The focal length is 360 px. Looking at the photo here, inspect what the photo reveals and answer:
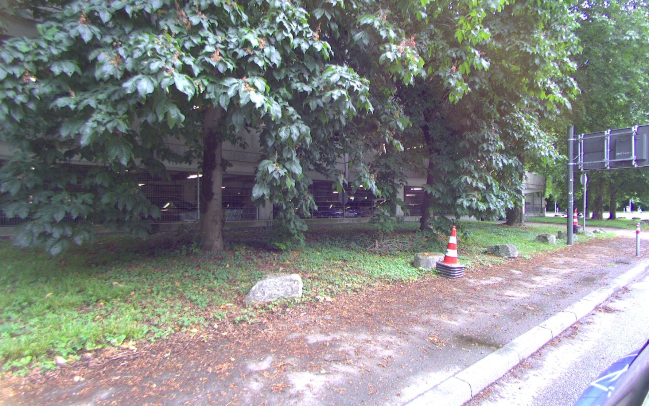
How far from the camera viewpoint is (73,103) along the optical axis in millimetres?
3302

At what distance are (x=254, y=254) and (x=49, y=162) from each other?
3.67 metres

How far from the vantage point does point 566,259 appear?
31.5ft

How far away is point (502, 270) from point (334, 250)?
359 cm

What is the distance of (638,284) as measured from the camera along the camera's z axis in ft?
23.9

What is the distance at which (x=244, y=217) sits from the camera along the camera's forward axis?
41.3ft

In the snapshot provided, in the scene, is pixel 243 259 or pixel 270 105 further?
pixel 243 259

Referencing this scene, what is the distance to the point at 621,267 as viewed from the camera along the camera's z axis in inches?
338

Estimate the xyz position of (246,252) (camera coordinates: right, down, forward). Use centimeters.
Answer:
(-157, 95, 720)

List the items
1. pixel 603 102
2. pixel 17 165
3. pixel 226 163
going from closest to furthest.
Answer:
1. pixel 17 165
2. pixel 226 163
3. pixel 603 102

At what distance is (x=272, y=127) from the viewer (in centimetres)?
369

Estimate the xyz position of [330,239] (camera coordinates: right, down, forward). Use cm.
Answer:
(17, 98, 1020)

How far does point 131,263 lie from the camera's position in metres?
5.75

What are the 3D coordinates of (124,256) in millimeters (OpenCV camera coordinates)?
(-3411, 874, 6062)

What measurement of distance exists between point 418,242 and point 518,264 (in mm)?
2293

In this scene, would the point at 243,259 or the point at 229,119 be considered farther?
the point at 243,259

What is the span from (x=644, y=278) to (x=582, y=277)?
175cm

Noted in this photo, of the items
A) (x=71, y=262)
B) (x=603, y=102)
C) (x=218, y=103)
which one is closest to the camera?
(x=218, y=103)

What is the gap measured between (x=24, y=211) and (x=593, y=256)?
12.8 m

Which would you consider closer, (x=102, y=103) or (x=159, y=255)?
(x=102, y=103)

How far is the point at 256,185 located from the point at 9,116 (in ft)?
7.86

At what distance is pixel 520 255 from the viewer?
9.74 metres

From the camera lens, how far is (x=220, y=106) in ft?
10.7
